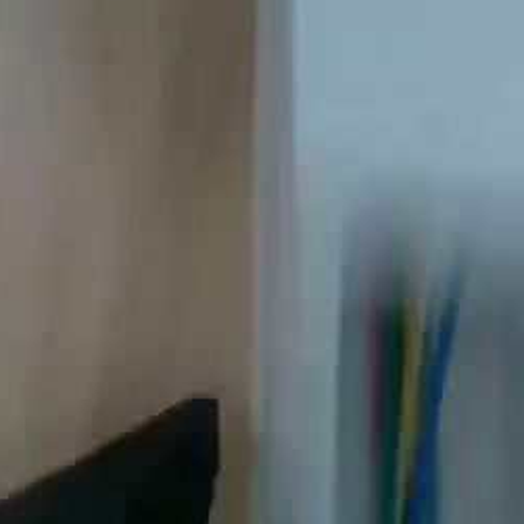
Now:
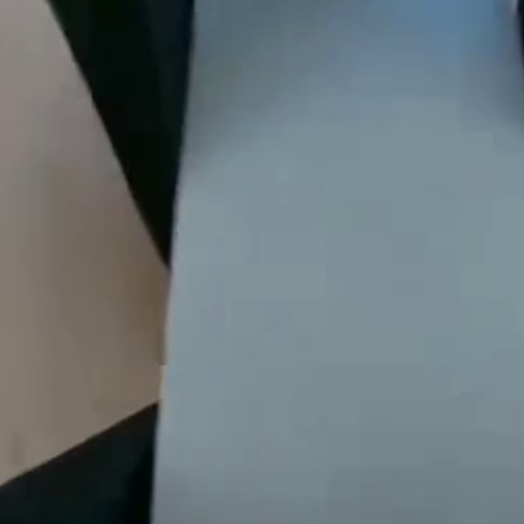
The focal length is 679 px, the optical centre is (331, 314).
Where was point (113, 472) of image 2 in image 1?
on the gripper
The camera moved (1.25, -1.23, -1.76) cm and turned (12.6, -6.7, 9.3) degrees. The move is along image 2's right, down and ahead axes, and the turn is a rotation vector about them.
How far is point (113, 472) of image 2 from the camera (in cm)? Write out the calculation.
Same point in image 1: it moves with the camera, so can't triangulate
Depth: about 7.5 cm
